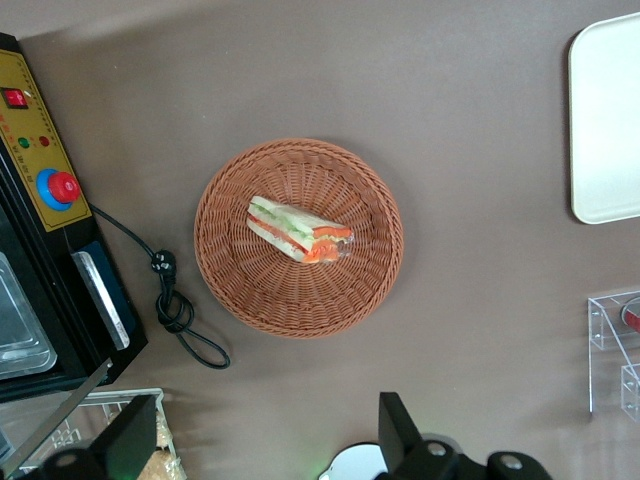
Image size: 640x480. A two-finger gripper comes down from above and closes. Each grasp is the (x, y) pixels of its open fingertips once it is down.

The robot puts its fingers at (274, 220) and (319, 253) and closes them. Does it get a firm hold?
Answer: No

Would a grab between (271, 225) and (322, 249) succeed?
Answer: No

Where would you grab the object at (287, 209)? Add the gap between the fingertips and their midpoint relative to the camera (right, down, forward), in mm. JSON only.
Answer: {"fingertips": [[287, 263], [310, 210]], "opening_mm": 78, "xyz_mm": [-31, -10, 507]}

